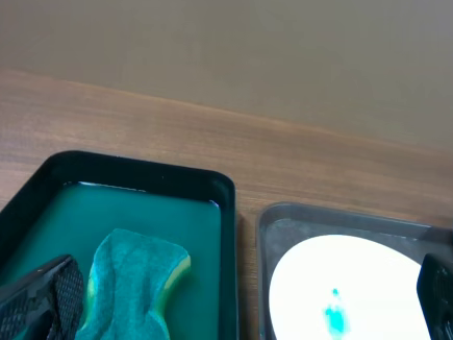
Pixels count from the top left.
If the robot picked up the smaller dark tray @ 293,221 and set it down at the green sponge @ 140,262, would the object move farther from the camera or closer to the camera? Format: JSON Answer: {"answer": "closer"}
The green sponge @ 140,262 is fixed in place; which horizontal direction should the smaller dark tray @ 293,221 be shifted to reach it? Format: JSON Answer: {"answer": "left"}
